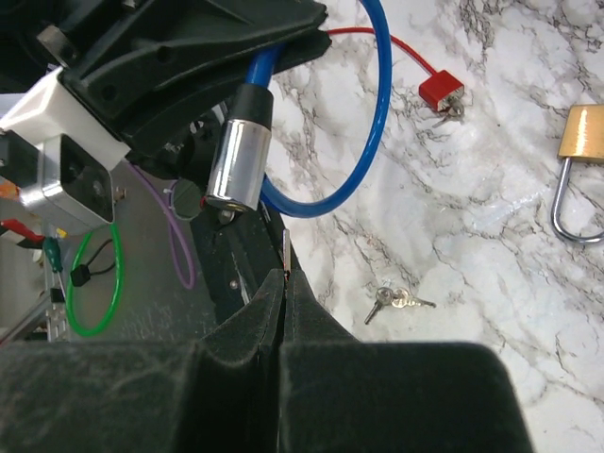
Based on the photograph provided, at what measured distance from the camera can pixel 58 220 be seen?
0.619ft

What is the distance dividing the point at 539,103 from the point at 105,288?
27.75 inches

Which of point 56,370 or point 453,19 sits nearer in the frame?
point 56,370

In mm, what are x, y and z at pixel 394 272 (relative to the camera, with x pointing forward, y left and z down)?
(382, -92, 45)

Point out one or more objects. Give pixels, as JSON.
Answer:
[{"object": "key", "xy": [285, 247]}]

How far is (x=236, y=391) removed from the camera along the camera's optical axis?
47 mm

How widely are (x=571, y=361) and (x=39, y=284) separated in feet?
8.811

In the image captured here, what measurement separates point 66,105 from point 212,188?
0.093 m

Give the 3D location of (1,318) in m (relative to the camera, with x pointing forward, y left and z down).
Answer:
(2.015, 1.668, 0.495)

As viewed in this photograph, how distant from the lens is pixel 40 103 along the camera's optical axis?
180mm

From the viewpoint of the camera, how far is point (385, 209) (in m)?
0.400

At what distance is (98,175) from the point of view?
0.210 meters

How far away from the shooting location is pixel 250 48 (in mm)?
185

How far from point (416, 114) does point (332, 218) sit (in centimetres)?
14.7

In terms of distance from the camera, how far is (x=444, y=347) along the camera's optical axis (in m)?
0.034

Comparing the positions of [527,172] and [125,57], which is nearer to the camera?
[125,57]

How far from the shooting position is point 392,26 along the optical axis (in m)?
0.440

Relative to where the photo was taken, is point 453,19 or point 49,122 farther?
point 453,19
